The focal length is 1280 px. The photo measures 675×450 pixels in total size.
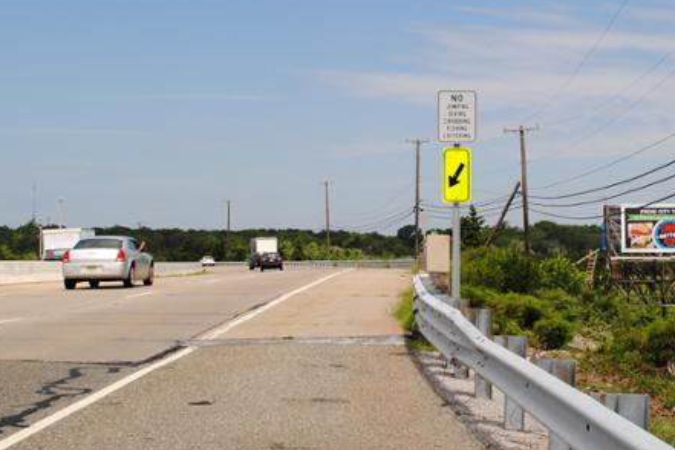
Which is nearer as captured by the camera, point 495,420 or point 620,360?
point 495,420

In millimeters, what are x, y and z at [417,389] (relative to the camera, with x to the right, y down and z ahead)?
(848, 1747, 13664)

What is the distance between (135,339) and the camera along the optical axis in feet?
65.0

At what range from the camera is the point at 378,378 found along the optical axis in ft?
48.0

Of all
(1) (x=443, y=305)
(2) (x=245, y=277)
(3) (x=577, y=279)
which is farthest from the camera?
(2) (x=245, y=277)

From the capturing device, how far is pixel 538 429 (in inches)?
428

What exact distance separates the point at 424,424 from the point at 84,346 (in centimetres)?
854

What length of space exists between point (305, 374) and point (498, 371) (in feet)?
16.4

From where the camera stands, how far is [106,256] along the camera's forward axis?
131ft

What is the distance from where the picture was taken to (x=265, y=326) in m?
22.6

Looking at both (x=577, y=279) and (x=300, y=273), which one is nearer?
(x=577, y=279)

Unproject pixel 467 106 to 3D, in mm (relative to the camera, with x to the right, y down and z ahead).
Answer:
(1937, -1766, 18978)

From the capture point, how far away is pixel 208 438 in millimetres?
10162

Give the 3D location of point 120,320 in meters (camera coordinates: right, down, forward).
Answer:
(-3.98, 1.75, 24.04)

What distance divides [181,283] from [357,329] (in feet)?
75.1

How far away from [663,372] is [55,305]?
635 inches

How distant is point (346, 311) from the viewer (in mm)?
27595

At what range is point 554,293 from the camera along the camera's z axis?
96.3 ft

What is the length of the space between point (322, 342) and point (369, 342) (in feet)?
2.59

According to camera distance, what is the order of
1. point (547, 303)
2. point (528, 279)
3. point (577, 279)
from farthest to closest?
point (577, 279) > point (528, 279) > point (547, 303)

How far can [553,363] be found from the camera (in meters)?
8.62

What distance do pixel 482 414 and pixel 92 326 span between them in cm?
1198

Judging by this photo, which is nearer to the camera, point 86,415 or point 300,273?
point 86,415
